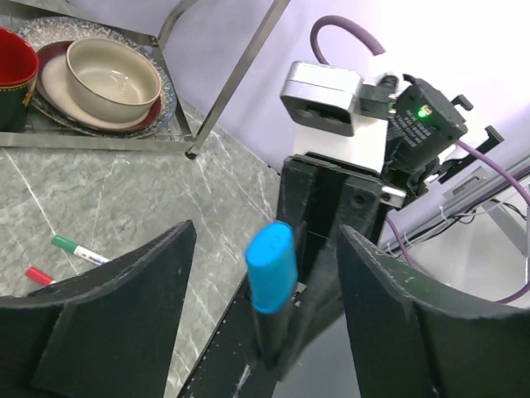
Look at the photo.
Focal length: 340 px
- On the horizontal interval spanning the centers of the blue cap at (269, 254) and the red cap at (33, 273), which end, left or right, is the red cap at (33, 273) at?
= left
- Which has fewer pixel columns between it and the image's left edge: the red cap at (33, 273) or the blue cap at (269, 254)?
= the red cap
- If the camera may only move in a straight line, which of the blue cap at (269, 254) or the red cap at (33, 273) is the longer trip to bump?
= the red cap
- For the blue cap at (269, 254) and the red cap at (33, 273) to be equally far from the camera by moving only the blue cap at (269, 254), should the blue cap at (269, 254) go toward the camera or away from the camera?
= away from the camera
